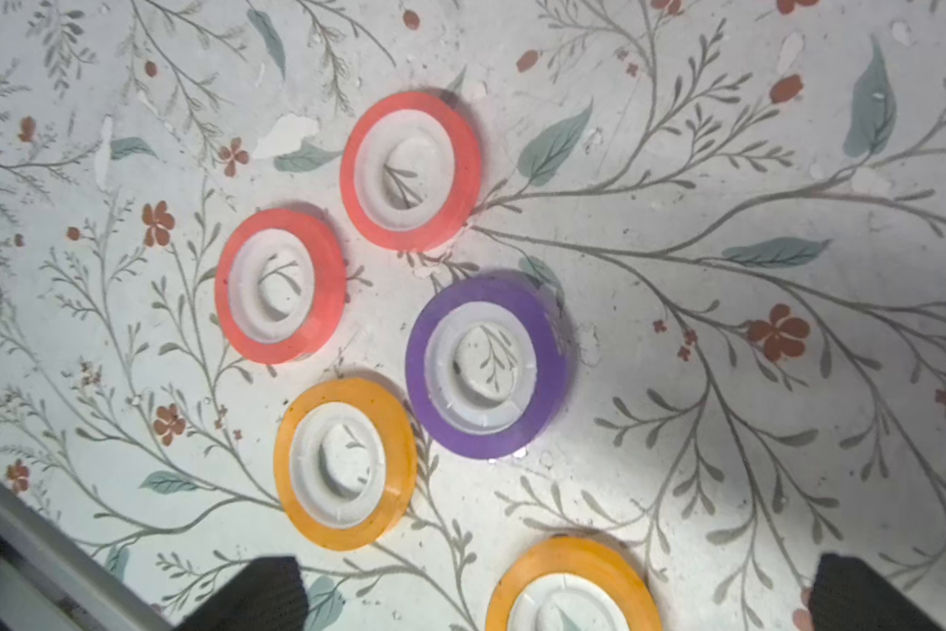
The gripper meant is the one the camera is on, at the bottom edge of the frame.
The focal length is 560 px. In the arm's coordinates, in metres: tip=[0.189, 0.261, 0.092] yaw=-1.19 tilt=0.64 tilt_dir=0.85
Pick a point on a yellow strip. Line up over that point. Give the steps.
Yellow strip: pixel (571, 556)
Going straight down, the gripper lands at: (643, 479)
Error right in the picture: about -0.022 m
Error up in the picture: about -0.022 m
Picture right, in the arm's axes = (cos(yaw), sin(yaw)) = (cos(-1.19), sin(-1.19)) = (0.372, -0.928)
Picture up, in the arm's axes = (-sin(yaw), cos(yaw)) = (0.928, 0.372)
Move = error right * picture right + error up * picture up = -0.022 * (0.372, -0.928) + (-0.022) * (0.928, 0.372) = (-0.029, 0.012) m
Goal = tip + move = (0.189, 0.261) + (-0.029, 0.012) = (0.160, 0.273) m
Distance to move = sqrt((-0.029)^2 + 0.012^2) = 0.031 m
Lined up before the move (within 0.02 m)? 0.031 >= 0.02, so no
